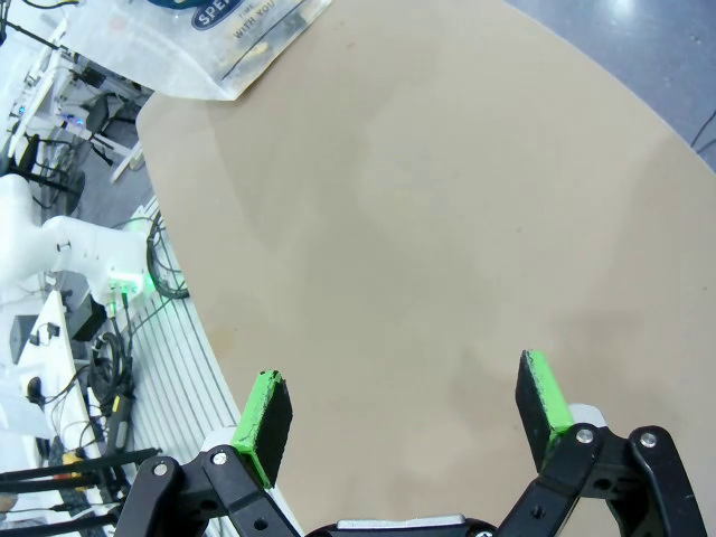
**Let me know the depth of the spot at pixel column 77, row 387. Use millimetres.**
855

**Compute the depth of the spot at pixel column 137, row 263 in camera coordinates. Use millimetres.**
826

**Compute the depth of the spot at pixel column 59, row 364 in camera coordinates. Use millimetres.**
894

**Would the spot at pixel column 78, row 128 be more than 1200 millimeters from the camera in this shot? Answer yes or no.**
Yes.

